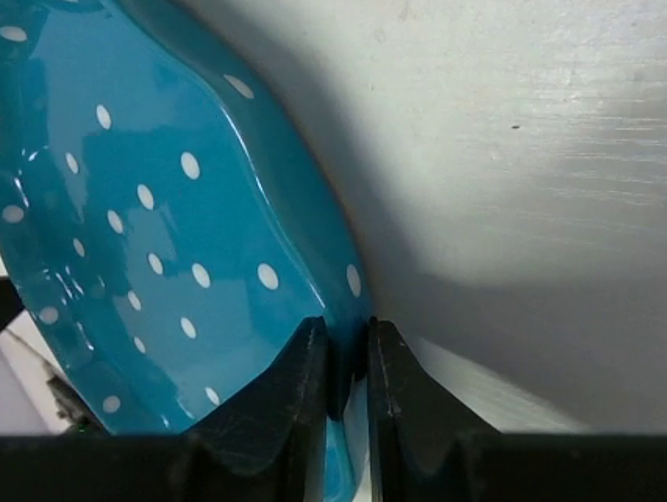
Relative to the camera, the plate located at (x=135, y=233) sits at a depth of 21.6 cm.
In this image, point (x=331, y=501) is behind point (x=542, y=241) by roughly 5.3 cm.
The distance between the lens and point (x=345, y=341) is 13.3 cm.
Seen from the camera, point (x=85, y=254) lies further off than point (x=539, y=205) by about 14.6 cm.
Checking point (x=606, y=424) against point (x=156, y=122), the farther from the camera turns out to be point (x=156, y=122).
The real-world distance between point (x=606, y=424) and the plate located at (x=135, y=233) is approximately 16.2 cm.
